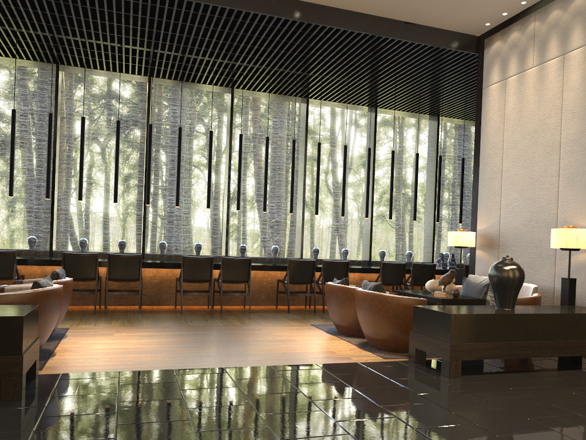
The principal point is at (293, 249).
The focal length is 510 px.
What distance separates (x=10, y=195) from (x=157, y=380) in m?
5.07

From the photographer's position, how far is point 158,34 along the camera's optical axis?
7715 millimetres

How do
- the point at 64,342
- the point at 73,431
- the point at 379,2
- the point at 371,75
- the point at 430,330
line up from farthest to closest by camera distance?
1. the point at 371,75
2. the point at 379,2
3. the point at 64,342
4. the point at 430,330
5. the point at 73,431

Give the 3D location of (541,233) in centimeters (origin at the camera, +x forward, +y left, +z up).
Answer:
(616, -302, 20)

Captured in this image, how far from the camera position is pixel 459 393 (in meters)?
3.64

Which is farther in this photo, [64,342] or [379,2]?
[379,2]

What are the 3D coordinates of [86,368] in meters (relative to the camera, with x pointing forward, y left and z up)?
(3.96, 1.61, -0.93)

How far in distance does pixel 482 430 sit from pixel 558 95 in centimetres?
468

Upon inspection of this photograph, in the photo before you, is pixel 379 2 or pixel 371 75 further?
pixel 371 75

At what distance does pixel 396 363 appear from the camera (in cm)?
454

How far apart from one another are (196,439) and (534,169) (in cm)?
546

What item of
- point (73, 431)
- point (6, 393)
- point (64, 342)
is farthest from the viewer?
point (64, 342)

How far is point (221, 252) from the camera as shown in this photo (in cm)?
955

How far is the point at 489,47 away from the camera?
7195mm

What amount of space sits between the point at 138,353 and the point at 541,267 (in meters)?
4.74

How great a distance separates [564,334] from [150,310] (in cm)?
536

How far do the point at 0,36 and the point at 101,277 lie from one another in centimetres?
391

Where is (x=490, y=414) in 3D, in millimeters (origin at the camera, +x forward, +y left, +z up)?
(3201, -1249, -1038)

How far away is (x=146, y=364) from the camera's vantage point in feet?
13.7

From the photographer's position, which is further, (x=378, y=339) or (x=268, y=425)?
(x=378, y=339)

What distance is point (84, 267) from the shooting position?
693 cm

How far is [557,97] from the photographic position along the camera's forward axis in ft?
19.7

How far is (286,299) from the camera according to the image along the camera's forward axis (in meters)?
8.64
